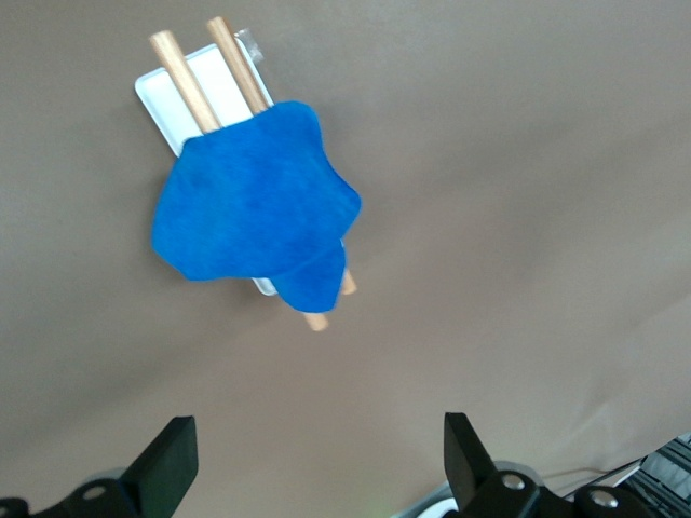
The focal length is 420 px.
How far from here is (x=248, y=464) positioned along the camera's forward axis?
1.676ft

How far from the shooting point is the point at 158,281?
42.2 centimetres

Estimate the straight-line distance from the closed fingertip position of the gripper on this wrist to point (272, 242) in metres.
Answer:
0.168

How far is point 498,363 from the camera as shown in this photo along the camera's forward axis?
0.612 metres

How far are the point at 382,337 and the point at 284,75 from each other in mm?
323

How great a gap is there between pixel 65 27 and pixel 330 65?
233mm

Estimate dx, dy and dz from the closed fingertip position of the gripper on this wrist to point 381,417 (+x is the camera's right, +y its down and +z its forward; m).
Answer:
(0.055, 0.145, 0.399)

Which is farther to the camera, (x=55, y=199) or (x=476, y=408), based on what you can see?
(x=476, y=408)

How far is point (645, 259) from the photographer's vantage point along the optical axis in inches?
26.21

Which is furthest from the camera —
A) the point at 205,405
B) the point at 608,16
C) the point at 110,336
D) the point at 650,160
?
the point at 650,160

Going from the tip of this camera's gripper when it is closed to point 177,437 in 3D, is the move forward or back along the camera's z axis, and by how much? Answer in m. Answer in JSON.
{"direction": "back", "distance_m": 0.031}

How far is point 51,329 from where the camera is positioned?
1.311 ft

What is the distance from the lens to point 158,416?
456mm

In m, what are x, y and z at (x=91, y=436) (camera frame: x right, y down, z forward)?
(-0.272, 0.182, 0.437)

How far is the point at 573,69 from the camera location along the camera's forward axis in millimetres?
528

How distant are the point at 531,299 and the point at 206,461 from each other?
48.2cm

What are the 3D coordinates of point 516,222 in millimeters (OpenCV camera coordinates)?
(225, -55, 559)

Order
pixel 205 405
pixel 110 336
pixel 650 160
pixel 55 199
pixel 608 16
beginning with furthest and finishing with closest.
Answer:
pixel 650 160
pixel 608 16
pixel 205 405
pixel 110 336
pixel 55 199

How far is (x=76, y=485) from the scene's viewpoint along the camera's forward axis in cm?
44.4

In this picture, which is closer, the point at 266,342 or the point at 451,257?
the point at 266,342

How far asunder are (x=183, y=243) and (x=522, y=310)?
472 mm

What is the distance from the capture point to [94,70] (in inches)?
14.21

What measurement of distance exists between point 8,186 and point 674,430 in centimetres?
111.9

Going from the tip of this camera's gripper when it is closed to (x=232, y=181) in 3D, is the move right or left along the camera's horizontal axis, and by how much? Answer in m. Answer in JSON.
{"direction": "left", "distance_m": 0.070}

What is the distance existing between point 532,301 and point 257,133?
1.572 ft

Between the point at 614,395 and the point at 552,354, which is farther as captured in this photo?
the point at 614,395

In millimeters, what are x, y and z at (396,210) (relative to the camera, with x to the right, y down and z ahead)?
(56, -62, 494)
